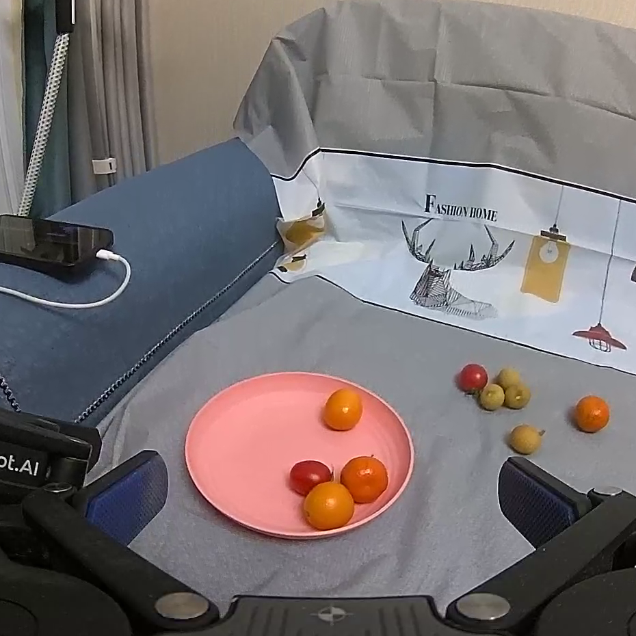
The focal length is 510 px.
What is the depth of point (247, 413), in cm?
48.5
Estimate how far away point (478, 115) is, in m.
0.692
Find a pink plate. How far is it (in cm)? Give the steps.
Position in the image: (229, 426)
Edge pixels: (184, 455), (414, 455)
Apparent span = 414 − 184 = 230 px
True span ≈ 19.7 cm
Depth = focal length × true span ÷ apparent span = 510 × 19.7 ÷ 230 = 43.7 cm
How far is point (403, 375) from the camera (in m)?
0.568
